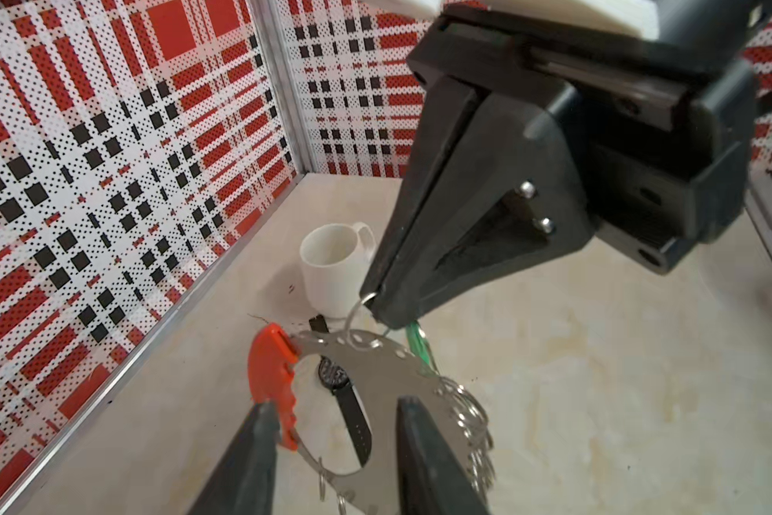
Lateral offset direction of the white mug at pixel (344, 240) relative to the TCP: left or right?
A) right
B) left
A
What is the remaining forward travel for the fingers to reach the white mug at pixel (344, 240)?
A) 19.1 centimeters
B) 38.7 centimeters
B
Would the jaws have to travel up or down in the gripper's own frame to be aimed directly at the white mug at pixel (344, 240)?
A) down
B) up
A
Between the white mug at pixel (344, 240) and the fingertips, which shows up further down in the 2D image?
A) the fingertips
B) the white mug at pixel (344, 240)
A
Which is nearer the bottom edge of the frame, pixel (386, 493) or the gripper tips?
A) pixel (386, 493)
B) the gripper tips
A
